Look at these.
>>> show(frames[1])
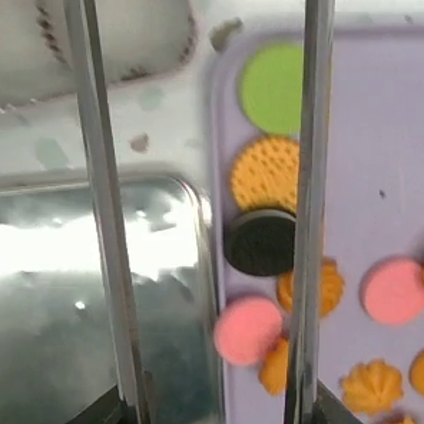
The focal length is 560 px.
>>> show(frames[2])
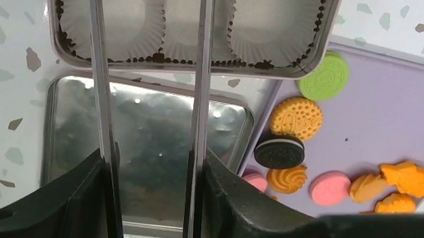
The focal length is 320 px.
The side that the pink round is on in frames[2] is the right.
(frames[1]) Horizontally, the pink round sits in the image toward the right.
